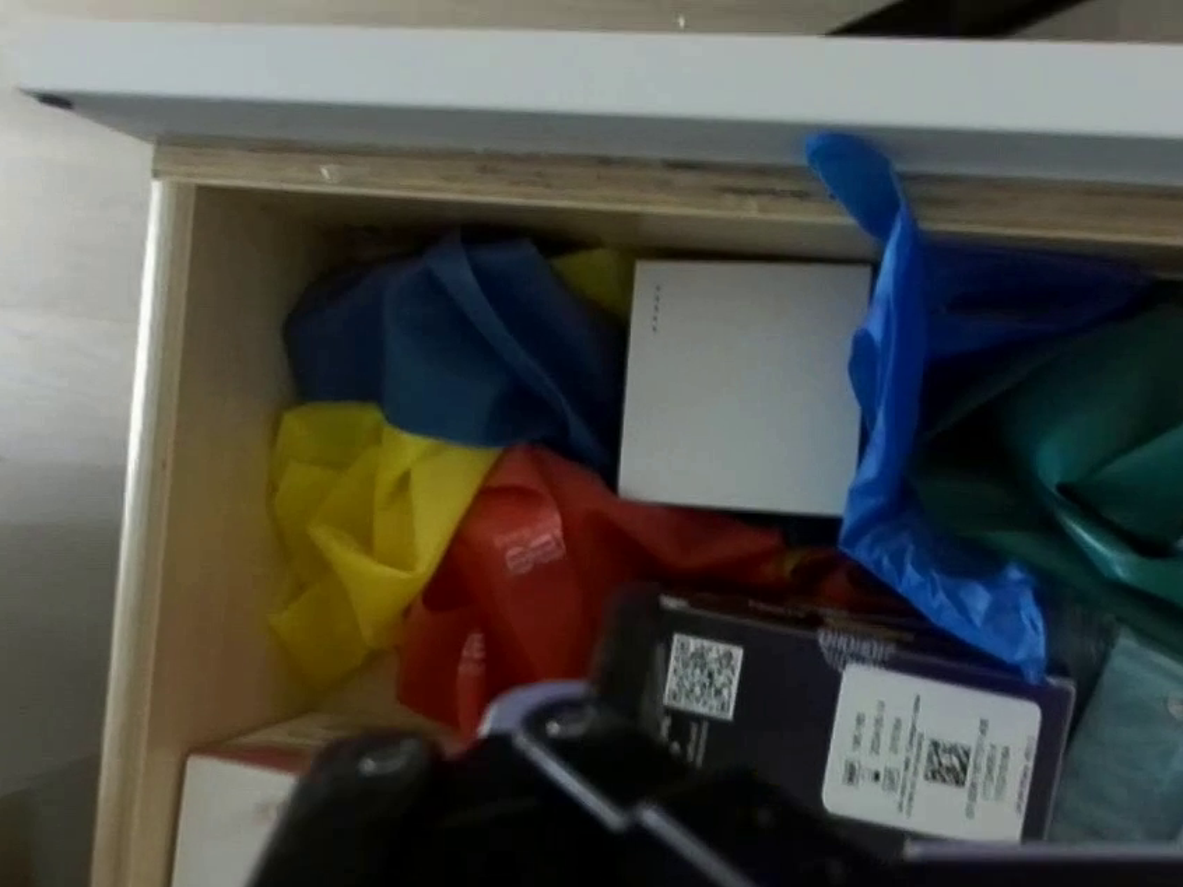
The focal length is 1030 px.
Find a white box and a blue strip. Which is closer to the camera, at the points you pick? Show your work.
White box: at (743, 385), depth: about 30.3 cm
Blue strip: at (890, 365), depth: about 25.3 cm
Comparison: 25.3 < 30.3
Answer: blue strip
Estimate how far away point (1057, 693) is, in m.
0.251
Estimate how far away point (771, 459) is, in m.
0.302
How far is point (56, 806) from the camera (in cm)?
36.9
